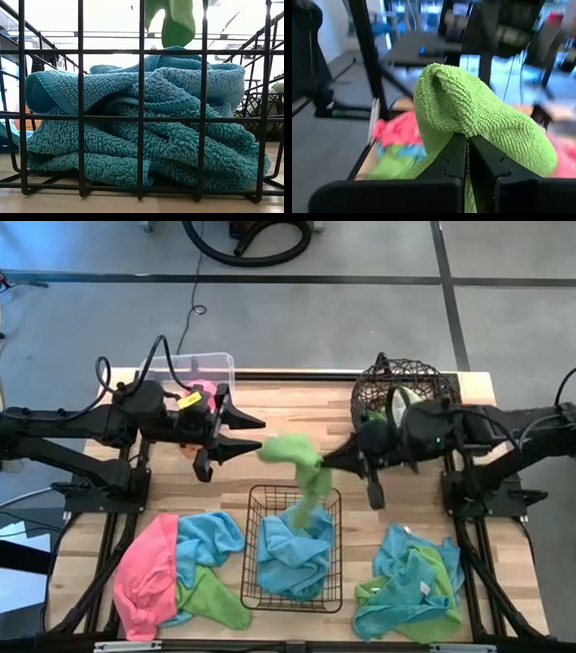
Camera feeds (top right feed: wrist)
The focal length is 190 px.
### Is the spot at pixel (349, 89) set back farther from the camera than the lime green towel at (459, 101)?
Yes

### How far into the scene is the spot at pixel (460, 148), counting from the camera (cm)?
8.0

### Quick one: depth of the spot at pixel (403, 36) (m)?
1.436

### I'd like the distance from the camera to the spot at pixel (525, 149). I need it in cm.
10.4

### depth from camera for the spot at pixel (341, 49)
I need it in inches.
136.8

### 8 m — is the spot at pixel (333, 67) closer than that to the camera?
Yes

